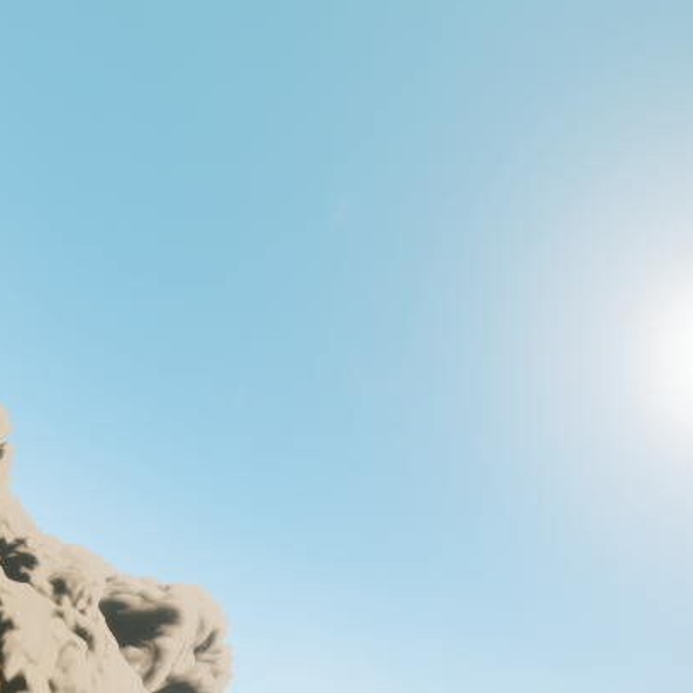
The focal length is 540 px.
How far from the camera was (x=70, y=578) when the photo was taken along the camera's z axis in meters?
59.1

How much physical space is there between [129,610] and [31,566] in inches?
715

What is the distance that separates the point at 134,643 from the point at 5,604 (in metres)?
25.2

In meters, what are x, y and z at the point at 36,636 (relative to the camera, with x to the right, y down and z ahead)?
(-29.96, 28.15, 46.83)

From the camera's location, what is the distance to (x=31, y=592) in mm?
53913

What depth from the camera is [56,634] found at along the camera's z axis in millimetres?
49725

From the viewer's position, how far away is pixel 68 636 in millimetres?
50681

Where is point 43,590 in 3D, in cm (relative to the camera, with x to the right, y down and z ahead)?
(-3457, 2800, 5577)

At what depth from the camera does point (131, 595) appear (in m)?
71.7

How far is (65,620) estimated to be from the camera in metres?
52.9

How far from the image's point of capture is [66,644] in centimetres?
4973

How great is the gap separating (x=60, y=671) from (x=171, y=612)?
28.6m

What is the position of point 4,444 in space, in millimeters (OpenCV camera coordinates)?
(-32332, 9533, 47129)

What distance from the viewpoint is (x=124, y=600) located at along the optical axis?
2784 inches

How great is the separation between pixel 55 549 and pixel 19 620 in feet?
55.9

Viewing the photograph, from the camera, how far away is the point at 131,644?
67.2 meters
